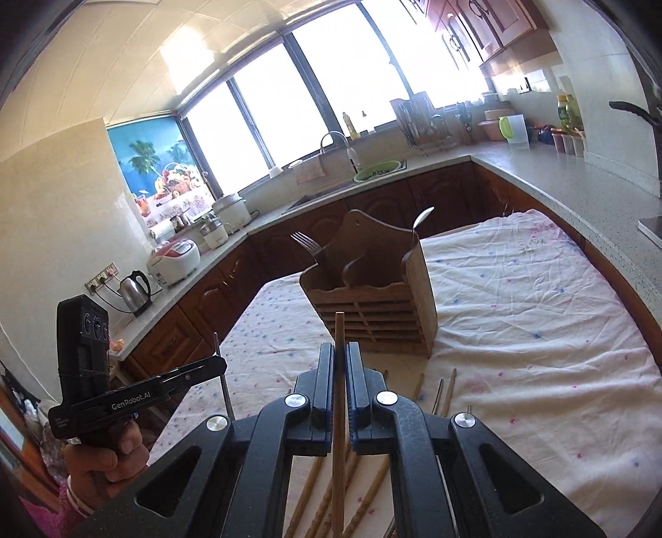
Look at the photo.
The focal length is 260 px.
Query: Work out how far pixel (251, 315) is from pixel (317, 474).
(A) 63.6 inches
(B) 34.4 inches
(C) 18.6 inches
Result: C
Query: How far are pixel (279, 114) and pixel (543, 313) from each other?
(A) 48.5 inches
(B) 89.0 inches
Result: B
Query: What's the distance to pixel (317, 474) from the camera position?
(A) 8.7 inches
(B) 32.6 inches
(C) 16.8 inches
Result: A
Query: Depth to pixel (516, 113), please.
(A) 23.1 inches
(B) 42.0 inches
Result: B
